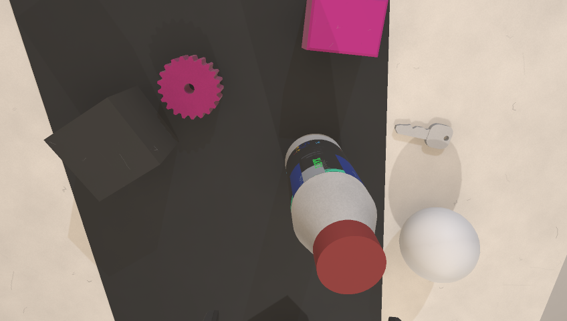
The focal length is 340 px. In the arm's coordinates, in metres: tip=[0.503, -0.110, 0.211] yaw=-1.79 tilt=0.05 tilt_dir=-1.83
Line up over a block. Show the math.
Block: at (344, 26)
Spot straight below the gripper: (284, 167)
Gap right in the picture: about 0.030 m
Gap up in the picture: about 0.102 m
Picture right, in the arm's axes = (cos(yaw), sin(yaw)) = (cos(-1.79), sin(-1.79)) = (-0.217, -0.976)
Picture up, in the arm's axes = (-sin(yaw), cos(yaw)) = (0.976, -0.217)
Move = gap right * picture right + gap up * picture up = 0.030 * (-0.217, -0.976) + 0.102 * (0.976, -0.217) = (0.093, -0.051) m
Goal = tip + move = (0.503, -0.110) + (0.093, -0.051) = (0.596, -0.161) m
Length of the move = sqrt(0.093^2 + (-0.051)^2) = 0.106 m
Lined up already (within 0.02 m)? 0.106 >= 0.02, so no
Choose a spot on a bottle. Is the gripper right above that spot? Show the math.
Bottle: at (333, 215)
Spot straight below the gripper: (284, 167)
Gap right in the picture: about 0.017 m
Gap up in the picture: about 0.019 m (as if seen from straight overhead; perspective puts the point's pixel below the landing spot)
Picture right, in the arm's axes = (cos(yaw), sin(yaw)) = (cos(-1.79), sin(-1.79)) = (-0.217, -0.976)
Picture up, in the arm's axes = (-sin(yaw), cos(yaw)) = (0.976, -0.217)
Move = gap right * picture right + gap up * picture up = 0.017 * (-0.217, -0.976) + 0.019 * (0.976, -0.217) = (0.015, -0.021) m
Goal = tip + move = (0.503, -0.110) + (0.015, -0.021) = (0.518, -0.131) m
Length of the move = sqrt(0.015^2 + (-0.021)^2) = 0.026 m
Lined up (within 0.02 m)? 0.026 >= 0.02, so no
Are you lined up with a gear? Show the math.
Gear: at (182, 91)
Spot straight below the gripper: (284, 167)
Gap right in the picture: about -0.071 m
Gap up in the picture: about 0.059 m
Picture right, in the arm's axes = (cos(yaw), sin(yaw)) = (cos(-1.79), sin(-1.79)) = (-0.217, -0.976)
Picture up, in the arm's axes = (-sin(yaw), cos(yaw)) = (0.976, -0.217)
Move = gap right * picture right + gap up * picture up = -0.071 * (-0.217, -0.976) + 0.059 * (0.976, -0.217) = (0.073, 0.056) m
Goal = tip + move = (0.503, -0.110) + (0.073, 0.056) = (0.576, -0.054) m
Length of the move = sqrt(0.073^2 + 0.056^2) = 0.092 m
Lined up (within 0.02 m)? 0.092 >= 0.02, so no
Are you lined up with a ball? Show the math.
Ball: at (439, 245)
Spot straight below the gripper: (284, 167)
Gap right in the picture: about 0.107 m
Gap up in the picture: about -0.038 m
Picture right, in the arm's axes = (cos(yaw), sin(yaw)) = (cos(-1.79), sin(-1.79)) = (-0.217, -0.976)
Picture up, in the arm's axes = (-sin(yaw), cos(yaw)) = (0.976, -0.217)
Move = gap right * picture right + gap up * picture up = 0.107 * (-0.217, -0.976) + (-0.038) * (0.976, -0.217) = (-0.060, -0.096) m
Goal = tip + move = (0.503, -0.110) + (-0.060, -0.096) = (0.443, -0.206) m
Length of the move = sqrt((-0.060)^2 + (-0.096)^2) = 0.113 m
Lined up (within 0.02 m)? 0.113 >= 0.02, so no
